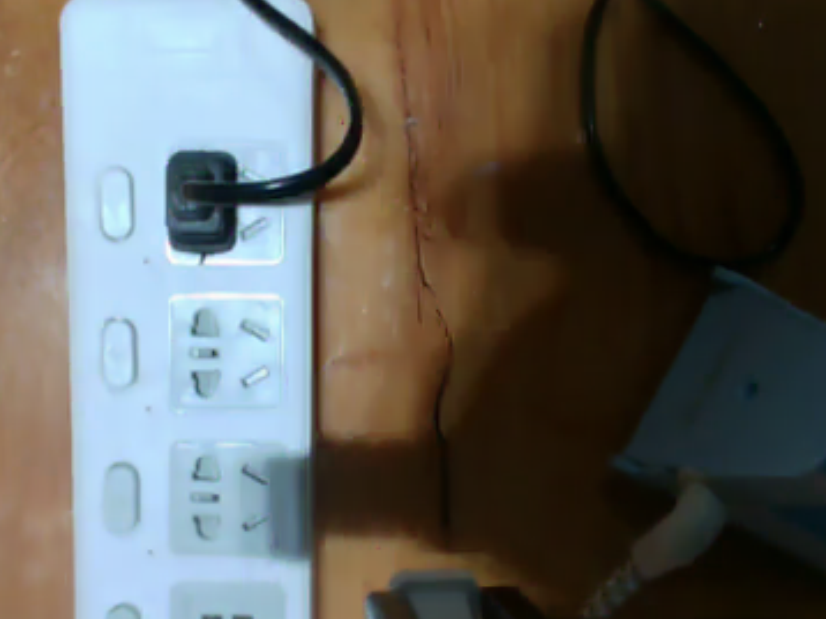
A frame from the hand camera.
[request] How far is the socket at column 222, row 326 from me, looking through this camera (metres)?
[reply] 0.289 m from the camera.
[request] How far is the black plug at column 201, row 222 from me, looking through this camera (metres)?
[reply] 0.284 m from the camera.
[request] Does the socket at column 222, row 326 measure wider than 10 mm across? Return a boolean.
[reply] true
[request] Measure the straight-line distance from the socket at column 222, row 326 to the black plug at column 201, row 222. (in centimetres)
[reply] Best guess: 2.9 cm.
